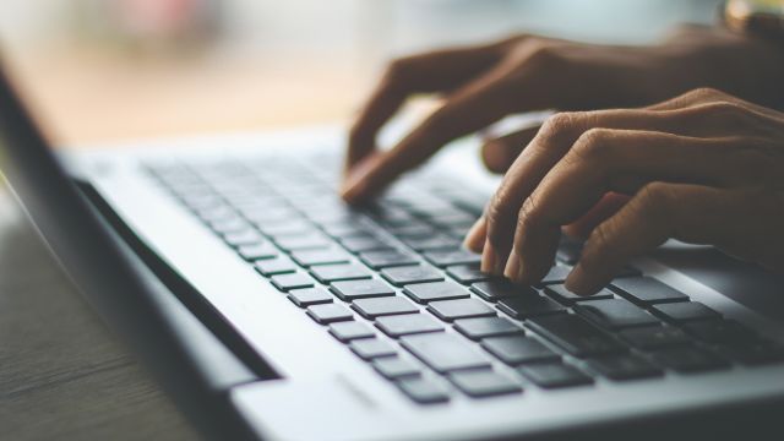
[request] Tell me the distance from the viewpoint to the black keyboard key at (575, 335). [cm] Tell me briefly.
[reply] Roughly 42.0 cm from the viewpoint.
